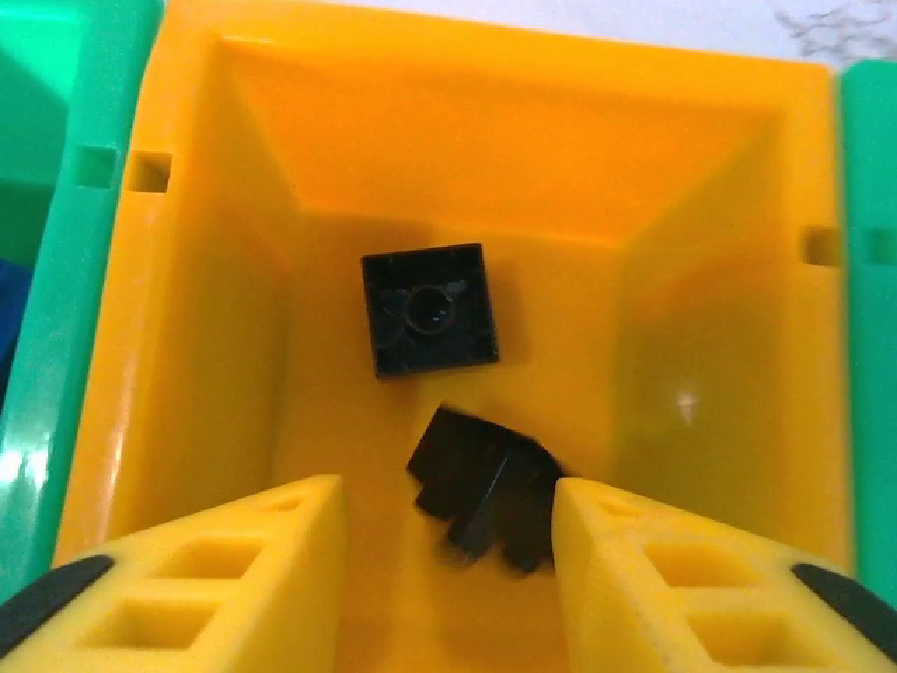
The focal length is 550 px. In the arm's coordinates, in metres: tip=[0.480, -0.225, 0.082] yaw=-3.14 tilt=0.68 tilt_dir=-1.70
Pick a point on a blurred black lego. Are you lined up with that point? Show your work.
Blurred black lego: pixel (484, 491)
Where the gripper would land if lowered vertically: (434, 477)
Error right in the picture ≈ 0.011 m
Error up in the picture ≈ -0.002 m
Picture right, in the arm's axes = (cos(yaw), sin(yaw)) = (cos(-3.14), sin(-3.14)) = (-1.000, -0.002)
Picture up, in the arm's axes = (-sin(yaw), cos(yaw)) = (0.002, -1.000)
Move = error right × picture right + error up × picture up = 0.011 × (-1.000, -0.002) + (-0.002) × (0.002, -1.000) = (-0.011, 0.002) m
New position = tip + move = (0.480, -0.225) + (-0.011, 0.002) = (0.469, -0.223) m
Distance to move = √((-0.011)² + 0.002²) = 0.011 m
Lined up (within 0.02 m)? 0.011 < 0.02, so yes
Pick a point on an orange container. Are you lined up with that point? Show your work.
Orange container: pixel (182, 349)
Where the gripper would land if lowered vertically: (434, 477)
Error right in the picture ≈ -0.047 m
Error up in the picture ≈ 0.025 m
Picture right, in the arm's axes = (cos(yaw), sin(yaw)) = (cos(-3.14), sin(-3.14)) = (-1.000, -0.002)
Picture up, in the arm's axes = (-sin(yaw), cos(yaw)) = (0.002, -1.000)
Move = error right × picture right + error up × picture up = -0.047 × (-1.000, -0.002) + 0.025 × (0.002, -1.000) = (0.047, -0.025) m
New position = tip + move = (0.480, -0.225) + (0.047, -0.025) = (0.527, -0.250) m
Distance to move = √(0.047² + (-0.025)²) = 0.053 m
Lined up (within 0.02 m)? 0.053 ≥ 0.02, so no
